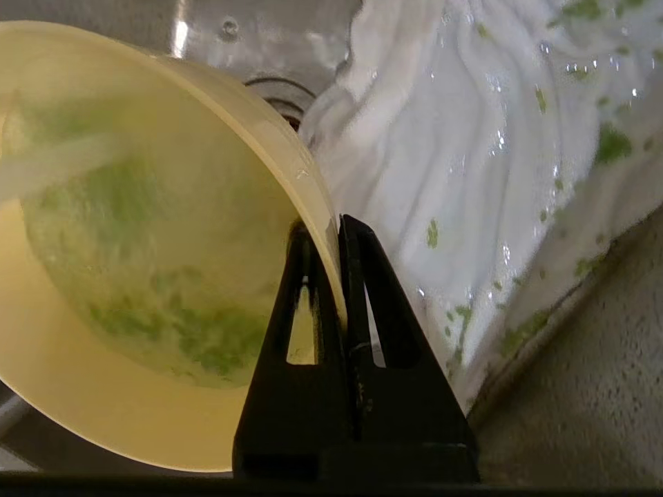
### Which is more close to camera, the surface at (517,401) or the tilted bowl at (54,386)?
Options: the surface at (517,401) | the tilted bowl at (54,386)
the tilted bowl at (54,386)

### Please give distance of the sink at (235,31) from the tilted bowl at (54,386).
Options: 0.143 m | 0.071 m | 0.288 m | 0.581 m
0.288 m

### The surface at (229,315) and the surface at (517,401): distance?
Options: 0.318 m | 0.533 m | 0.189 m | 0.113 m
0.318 m

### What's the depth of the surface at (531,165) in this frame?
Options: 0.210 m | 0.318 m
0.318 m

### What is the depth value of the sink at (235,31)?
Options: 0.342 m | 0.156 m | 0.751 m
0.342 m

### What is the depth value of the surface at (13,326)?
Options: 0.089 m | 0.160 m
0.160 m

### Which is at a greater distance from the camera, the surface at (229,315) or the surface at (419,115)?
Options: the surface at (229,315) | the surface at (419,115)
the surface at (419,115)

